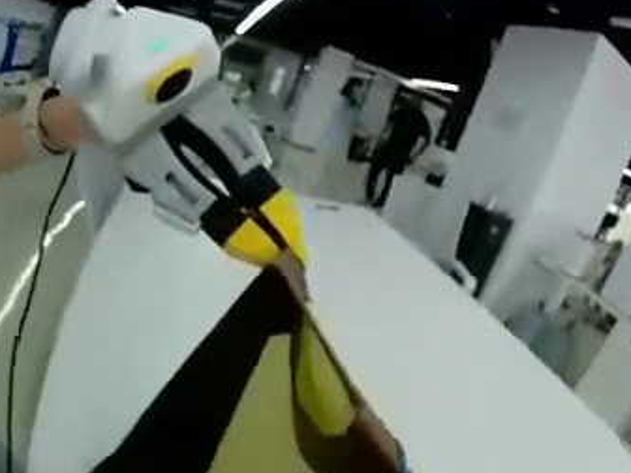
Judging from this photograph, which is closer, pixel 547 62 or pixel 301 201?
pixel 301 201

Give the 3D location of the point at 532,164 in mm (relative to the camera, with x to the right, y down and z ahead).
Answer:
(1542, -588, 2579)

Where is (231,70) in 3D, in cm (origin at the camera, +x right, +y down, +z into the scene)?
(-152.4, -285.9, 634.2)

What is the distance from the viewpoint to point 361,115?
268.86 inches

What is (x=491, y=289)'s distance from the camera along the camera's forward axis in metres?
2.727

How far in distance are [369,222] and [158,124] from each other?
1634 millimetres

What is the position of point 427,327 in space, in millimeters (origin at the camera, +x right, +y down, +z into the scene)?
(293, 239, 999)

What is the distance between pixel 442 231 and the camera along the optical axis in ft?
7.544

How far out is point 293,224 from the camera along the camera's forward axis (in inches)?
9.60

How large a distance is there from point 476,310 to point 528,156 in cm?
195.6

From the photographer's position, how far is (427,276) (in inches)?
53.72

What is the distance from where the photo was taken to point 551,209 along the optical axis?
258.4 centimetres

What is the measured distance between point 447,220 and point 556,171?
1.018m

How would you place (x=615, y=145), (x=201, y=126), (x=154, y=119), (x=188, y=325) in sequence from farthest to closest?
1. (x=615, y=145)
2. (x=188, y=325)
3. (x=201, y=126)
4. (x=154, y=119)

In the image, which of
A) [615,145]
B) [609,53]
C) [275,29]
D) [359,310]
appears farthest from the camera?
[275,29]

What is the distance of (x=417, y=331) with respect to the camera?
959mm

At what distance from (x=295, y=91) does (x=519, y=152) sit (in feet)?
15.872

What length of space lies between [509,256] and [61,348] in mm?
2782

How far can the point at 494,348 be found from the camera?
3.228 feet

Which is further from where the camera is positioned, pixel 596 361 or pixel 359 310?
pixel 596 361

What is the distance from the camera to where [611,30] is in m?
2.116

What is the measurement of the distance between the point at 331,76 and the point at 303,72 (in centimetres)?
49.3

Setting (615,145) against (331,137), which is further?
(331,137)
